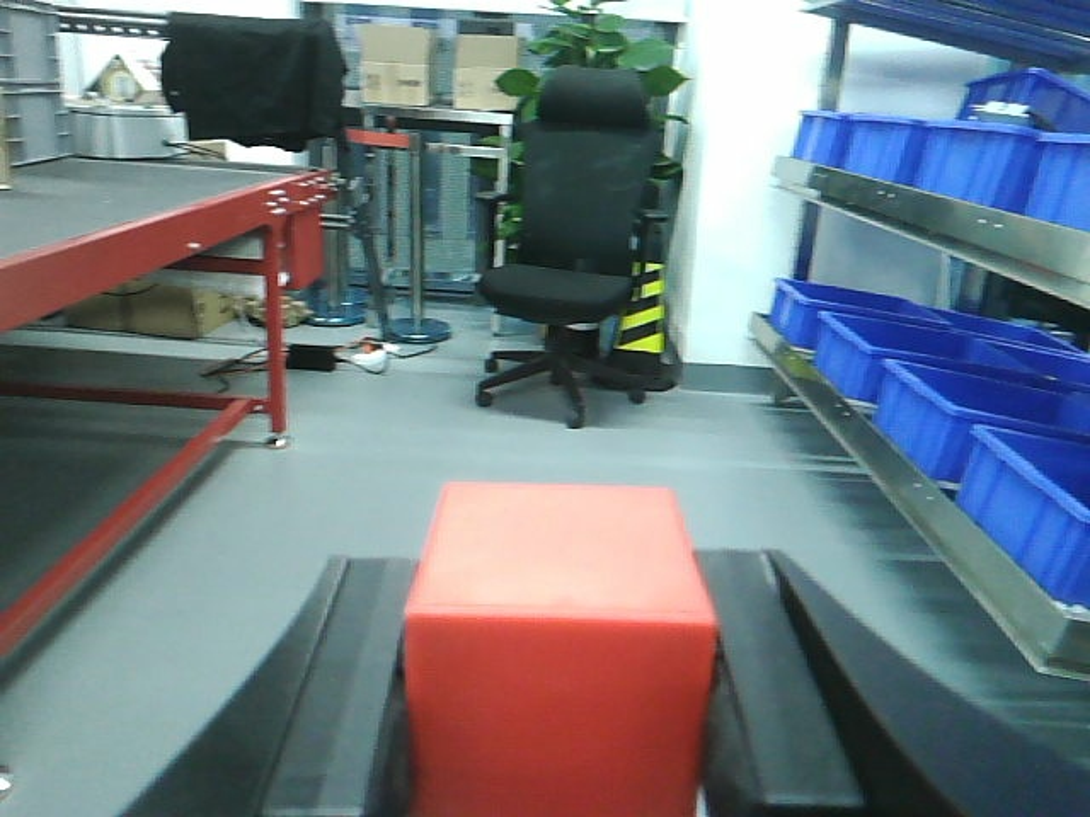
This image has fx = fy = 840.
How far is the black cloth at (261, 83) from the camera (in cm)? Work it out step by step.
True size ≈ 51.0 cm
Edges: (161, 78), (343, 88)
Size in the image = √((343 - 161)² + (88 - 78)²) = 182 px
Depth = focal length · true size / size in the image = 840 · 51.0 / 182 = 235.4 cm
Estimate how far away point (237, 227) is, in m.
2.068
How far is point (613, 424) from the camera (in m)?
2.825
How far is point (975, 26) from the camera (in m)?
2.402
